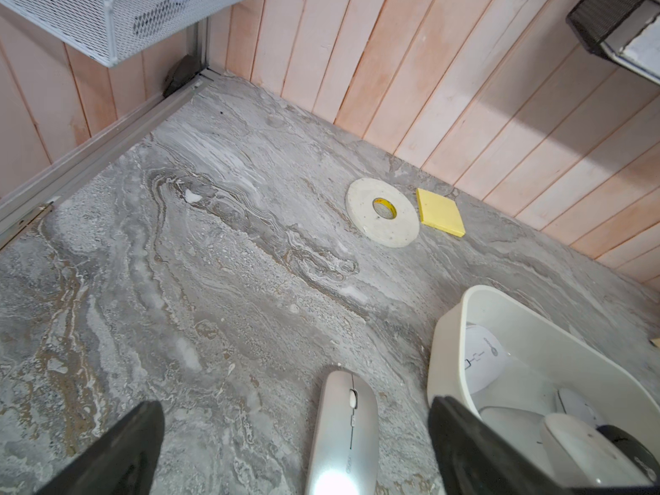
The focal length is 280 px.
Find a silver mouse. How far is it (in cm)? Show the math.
Location: (344, 460)
Edge pixels: (315, 431), (378, 440)
Span in the image = sqrt((378 - 315)^2 + (440 - 431)^2) = 64 px
True span: about 5.4 cm
Depth = focal length * true span / span in the image = 280 * 5.4 / 64 = 23.6 cm
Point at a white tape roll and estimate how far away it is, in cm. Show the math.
Location: (392, 228)
Edge pixels: (349, 188), (415, 237)
Span in the image = sqrt((415 - 349)^2 + (237 - 188)^2) = 82 px
True span: about 12.0 cm
Depth = focal length * true span / span in the image = 280 * 12.0 / 82 = 41.0 cm
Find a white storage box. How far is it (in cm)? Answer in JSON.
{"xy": [535, 341], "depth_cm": 33.4}
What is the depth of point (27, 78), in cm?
30.1
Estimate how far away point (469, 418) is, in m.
0.078
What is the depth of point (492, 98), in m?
0.462
